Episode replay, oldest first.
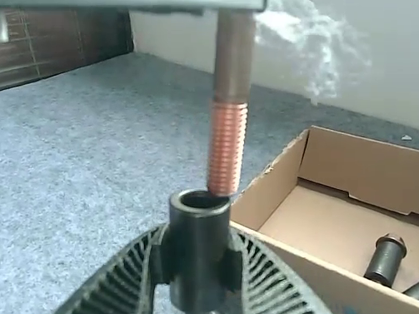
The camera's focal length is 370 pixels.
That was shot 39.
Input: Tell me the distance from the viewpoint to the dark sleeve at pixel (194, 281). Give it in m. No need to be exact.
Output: about 0.11 m
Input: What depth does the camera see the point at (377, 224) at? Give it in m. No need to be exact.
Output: about 0.30 m
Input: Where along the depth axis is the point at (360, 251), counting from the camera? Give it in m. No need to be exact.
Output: about 0.28 m
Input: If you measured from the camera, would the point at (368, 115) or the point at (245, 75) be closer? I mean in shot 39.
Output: the point at (245, 75)
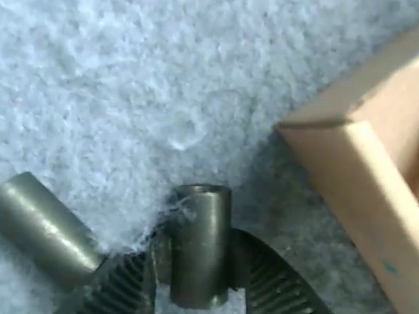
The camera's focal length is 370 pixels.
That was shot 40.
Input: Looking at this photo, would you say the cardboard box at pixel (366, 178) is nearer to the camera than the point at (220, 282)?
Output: yes
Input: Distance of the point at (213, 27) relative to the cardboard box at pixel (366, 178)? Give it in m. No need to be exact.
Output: about 0.07 m
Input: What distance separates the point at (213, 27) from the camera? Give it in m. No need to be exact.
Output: about 0.12 m
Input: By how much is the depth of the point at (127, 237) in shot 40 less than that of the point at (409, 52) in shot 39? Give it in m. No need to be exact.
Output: 0.30 m
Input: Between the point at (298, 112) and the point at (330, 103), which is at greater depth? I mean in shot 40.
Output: the point at (298, 112)
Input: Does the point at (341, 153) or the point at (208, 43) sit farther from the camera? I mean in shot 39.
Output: the point at (208, 43)
